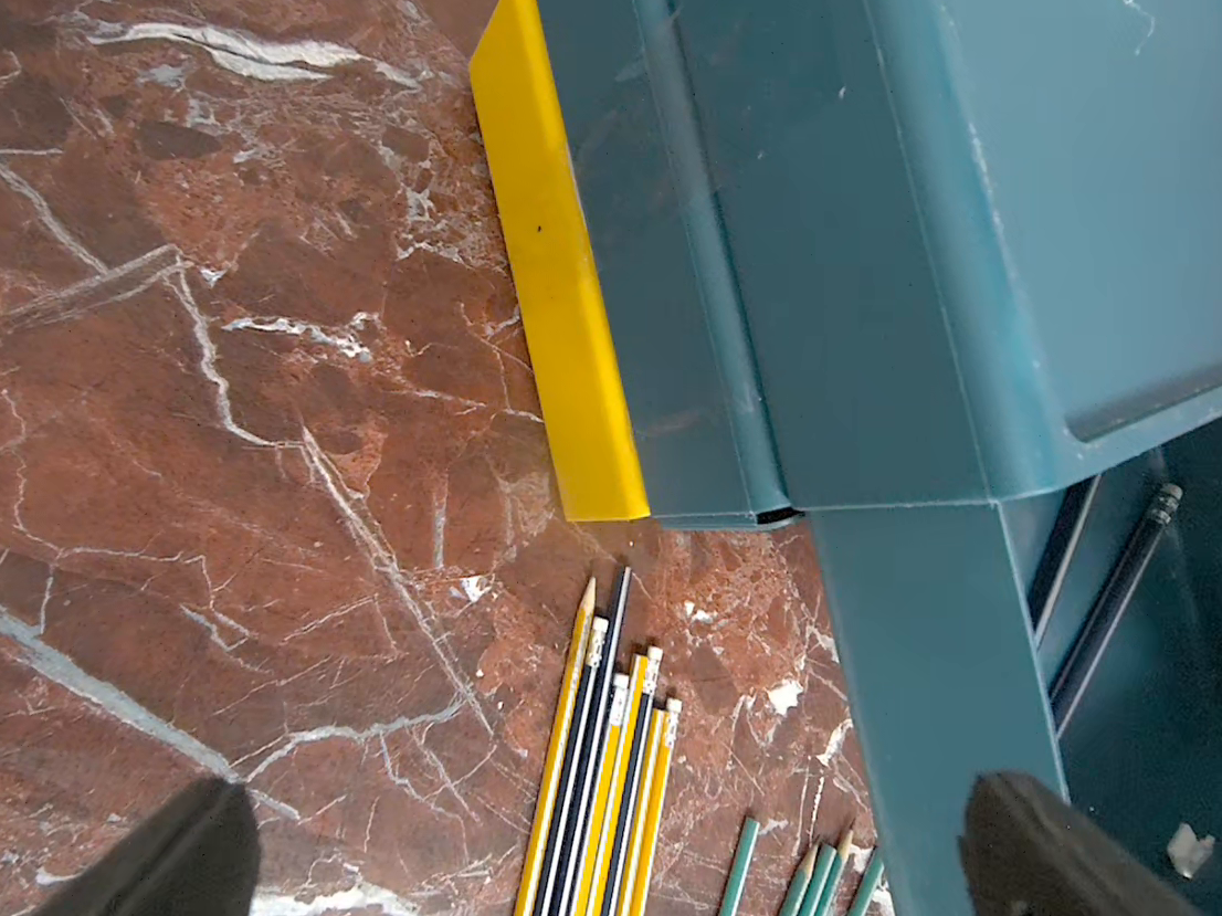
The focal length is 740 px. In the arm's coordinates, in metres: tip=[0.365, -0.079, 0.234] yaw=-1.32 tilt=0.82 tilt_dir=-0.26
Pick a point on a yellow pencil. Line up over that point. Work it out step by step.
Yellow pencil: at (586, 610)
Spot straight below the gripper: (336, 655)
Gap right in the picture: about 0.104 m
Gap up in the picture: about 0.014 m
Picture right, in the arm's axes = (cos(yaw), sin(yaw)) = (cos(-1.32), sin(-1.32)) = (0.248, -0.969)
Picture up, in the arm's axes = (-sin(yaw), cos(yaw)) = (0.969, 0.248)
Move = gap right * picture right + gap up * picture up = 0.104 * (0.248, -0.969) + 0.014 * (0.969, 0.248) = (0.039, -0.097) m
Target = tip + move = (0.365, -0.079) + (0.039, -0.097) = (0.404, -0.176) m
Length of the move = sqrt(0.039^2 + (-0.097)^2) = 0.105 m
Lined up already (within 0.02 m)? 0.105 >= 0.02, so no
